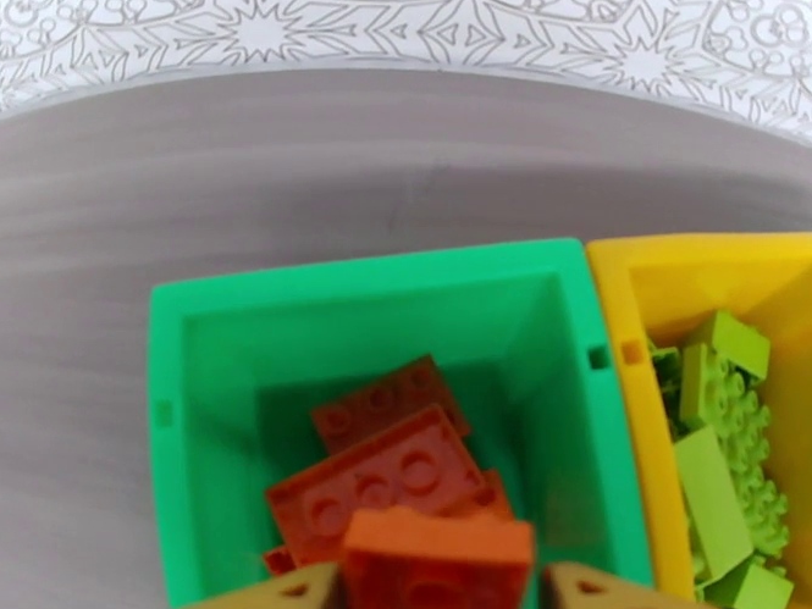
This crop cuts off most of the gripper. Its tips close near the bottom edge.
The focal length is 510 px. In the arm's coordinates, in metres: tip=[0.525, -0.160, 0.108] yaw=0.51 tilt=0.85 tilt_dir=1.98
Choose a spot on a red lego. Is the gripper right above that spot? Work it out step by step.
Red lego: pixel (416, 465)
Spot straight below the gripper: (443, 588)
Offset right in the picture: about 0.000 m
Offset up in the picture: about 0.032 m
Picture right, in the arm's axes = (cos(yaw), sin(yaw)) = (cos(0.51), sin(0.51)) = (0.873, 0.488)
Picture up, in the arm's axes = (-sin(yaw), cos(yaw)) = (-0.488, 0.873)
Move = offset right * picture right + offset up * picture up = 0.000 * (0.873, 0.488) + 0.032 * (-0.488, 0.873) = (-0.016, 0.028) m
New position = tip + move = (0.525, -0.160) + (-0.016, 0.028) = (0.509, -0.132) m
Distance to move = sqrt((-0.016)^2 + 0.028^2) = 0.032 m
Lined up (within 0.02 m)? 0.032 >= 0.02, so no
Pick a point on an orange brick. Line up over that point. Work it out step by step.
Orange brick: pixel (434, 583)
Spot straight below the gripper: (443, 588)
Offset right in the picture: about -0.004 m
Offset up in the picture: about 0.003 m
Picture right, in the arm's axes = (cos(yaw), sin(yaw)) = (cos(0.51), sin(0.51)) = (0.873, 0.488)
Picture up, in the arm's axes = (-sin(yaw), cos(yaw)) = (-0.488, 0.873)
Move = offset right * picture right + offset up * picture up = -0.004 * (0.873, 0.488) + 0.003 * (-0.488, 0.873) = (-0.005, 0.001) m
New position = tip + move = (0.525, -0.160) + (-0.005, 0.001) = (0.520, -0.159) m
Distance to move = sqrt((-0.005)^2 + 0.001^2) = 0.005 m
Lined up to begin with (within 0.02 m)? 0.005 < 0.02, so yes
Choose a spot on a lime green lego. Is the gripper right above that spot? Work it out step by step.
Lime green lego: pixel (752, 590)
Spot straight below the gripper: (443, 588)
Offset right in the picture: about 0.131 m
Offset up in the picture: about -0.026 m
Picture right, in the arm's axes = (cos(yaw), sin(yaw)) = (cos(0.51), sin(0.51)) = (0.873, 0.488)
Picture up, in the arm's axes = (-sin(yaw), cos(yaw)) = (-0.488, 0.873)
Move = offset right * picture right + offset up * picture up = 0.131 * (0.873, 0.488) + (-0.026) * (-0.488, 0.873) = (0.127, 0.041) m
New position = tip + move = (0.525, -0.160) + (0.127, 0.041) = (0.652, -0.119) m
Distance to move = sqrt(0.127^2 + 0.041^2) = 0.133 m
Lined up (within 0.02 m)? 0.133 >= 0.02, so no
